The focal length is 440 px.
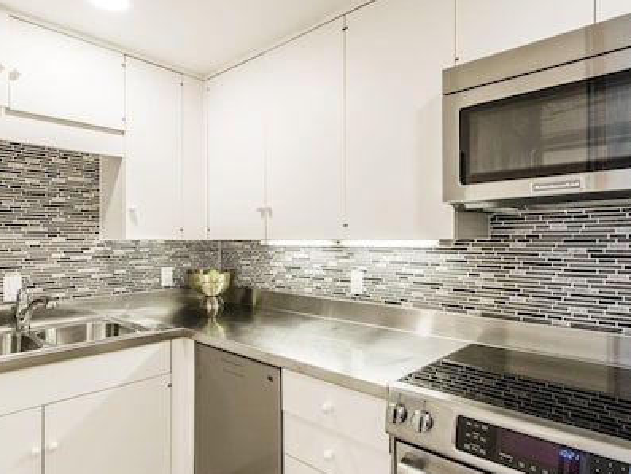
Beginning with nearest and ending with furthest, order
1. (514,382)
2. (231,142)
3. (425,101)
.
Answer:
1. (514,382)
2. (425,101)
3. (231,142)

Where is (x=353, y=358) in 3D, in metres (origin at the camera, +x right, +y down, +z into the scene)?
(0.14, 0.44, 1.55)

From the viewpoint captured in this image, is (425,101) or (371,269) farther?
(371,269)

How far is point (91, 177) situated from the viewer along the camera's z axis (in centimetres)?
241

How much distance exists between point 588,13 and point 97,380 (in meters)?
2.14

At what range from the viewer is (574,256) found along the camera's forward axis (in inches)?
58.7

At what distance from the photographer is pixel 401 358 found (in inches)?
60.6

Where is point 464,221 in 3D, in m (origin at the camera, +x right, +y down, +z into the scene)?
(0.54, -0.05, 1.56)

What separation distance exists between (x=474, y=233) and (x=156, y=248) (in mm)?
1904

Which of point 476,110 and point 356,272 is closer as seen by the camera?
point 476,110

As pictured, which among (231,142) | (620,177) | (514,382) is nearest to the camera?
(620,177)

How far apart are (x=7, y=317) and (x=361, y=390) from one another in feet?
5.81

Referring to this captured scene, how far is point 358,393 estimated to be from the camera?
1350 mm

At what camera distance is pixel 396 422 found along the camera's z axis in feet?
3.97

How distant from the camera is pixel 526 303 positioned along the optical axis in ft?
5.22

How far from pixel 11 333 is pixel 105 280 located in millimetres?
521

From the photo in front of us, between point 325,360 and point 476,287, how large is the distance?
27.0 inches

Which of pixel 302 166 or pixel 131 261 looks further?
pixel 131 261

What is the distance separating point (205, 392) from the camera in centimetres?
194

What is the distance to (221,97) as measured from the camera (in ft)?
8.22

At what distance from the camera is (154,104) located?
2397 mm

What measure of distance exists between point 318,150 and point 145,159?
1.00 meters

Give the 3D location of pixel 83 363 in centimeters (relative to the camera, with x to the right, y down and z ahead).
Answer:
(-93, 51, 175)
